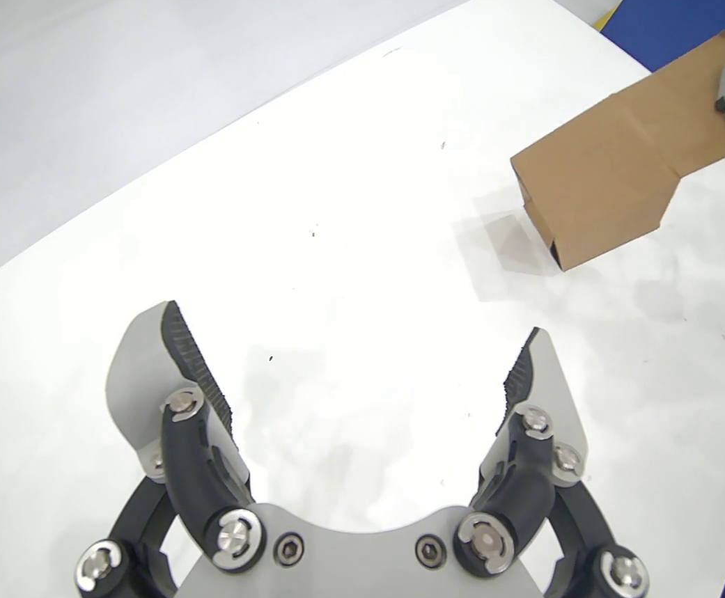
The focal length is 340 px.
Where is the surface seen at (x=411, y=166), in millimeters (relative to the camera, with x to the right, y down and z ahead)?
(49, -132, 337)

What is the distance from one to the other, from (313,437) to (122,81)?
157.0cm

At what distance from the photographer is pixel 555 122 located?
0.406 m

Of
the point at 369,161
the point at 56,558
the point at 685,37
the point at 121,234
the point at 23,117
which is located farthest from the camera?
the point at 23,117

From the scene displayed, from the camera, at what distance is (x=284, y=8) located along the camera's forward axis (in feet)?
4.943

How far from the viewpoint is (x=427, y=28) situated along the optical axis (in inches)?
16.92

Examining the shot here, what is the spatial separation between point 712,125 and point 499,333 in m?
0.199

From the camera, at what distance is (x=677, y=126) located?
217mm

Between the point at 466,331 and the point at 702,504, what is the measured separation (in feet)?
0.846

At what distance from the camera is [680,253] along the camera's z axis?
36.4 cm

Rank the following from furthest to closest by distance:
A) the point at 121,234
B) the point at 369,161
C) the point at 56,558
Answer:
1. the point at 369,161
2. the point at 121,234
3. the point at 56,558

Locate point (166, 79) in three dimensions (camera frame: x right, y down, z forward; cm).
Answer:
(-73.3, -82.3, 123.1)

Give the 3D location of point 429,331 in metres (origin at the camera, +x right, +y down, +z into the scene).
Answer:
(0.054, 0.027, 0.272)

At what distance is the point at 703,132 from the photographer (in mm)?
209

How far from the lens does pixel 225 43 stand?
135.4 cm

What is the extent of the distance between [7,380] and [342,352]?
23.0 cm

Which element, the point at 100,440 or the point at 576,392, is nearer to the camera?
the point at 100,440

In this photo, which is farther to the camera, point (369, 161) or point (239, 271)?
point (369, 161)

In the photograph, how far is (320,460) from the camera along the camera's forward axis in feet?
0.722

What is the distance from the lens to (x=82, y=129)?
1.087 meters

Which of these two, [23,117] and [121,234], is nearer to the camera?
[121,234]

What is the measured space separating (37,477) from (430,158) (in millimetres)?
405

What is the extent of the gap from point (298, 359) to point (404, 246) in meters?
0.135
